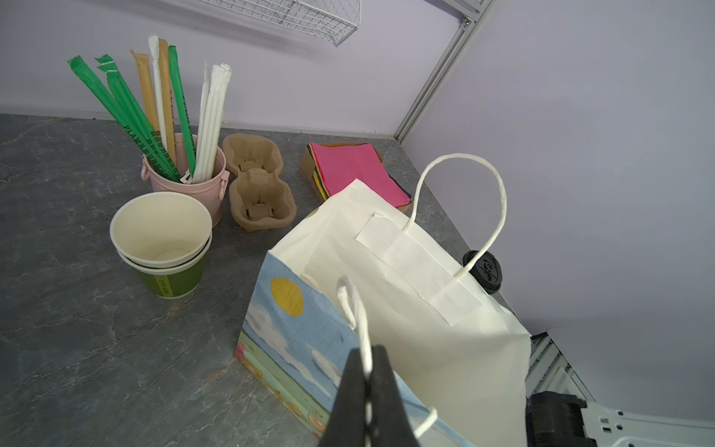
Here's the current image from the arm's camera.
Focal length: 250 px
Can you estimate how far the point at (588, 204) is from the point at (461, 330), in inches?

20.8 in

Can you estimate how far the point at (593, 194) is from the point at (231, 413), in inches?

30.2 in

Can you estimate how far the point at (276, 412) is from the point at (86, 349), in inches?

9.1 in

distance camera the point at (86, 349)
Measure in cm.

28.7 cm

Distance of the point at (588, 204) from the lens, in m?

0.561 m

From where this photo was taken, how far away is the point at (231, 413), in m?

0.310 m

